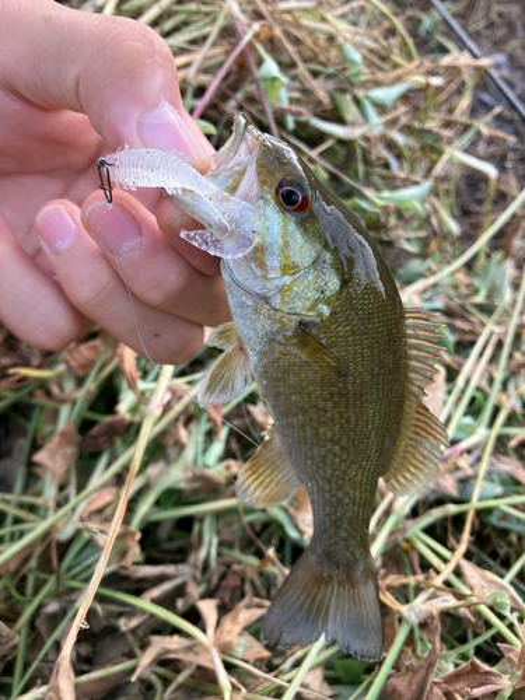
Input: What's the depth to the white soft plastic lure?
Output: The white soft plastic lure is at a depth of 18.3 centimetres.
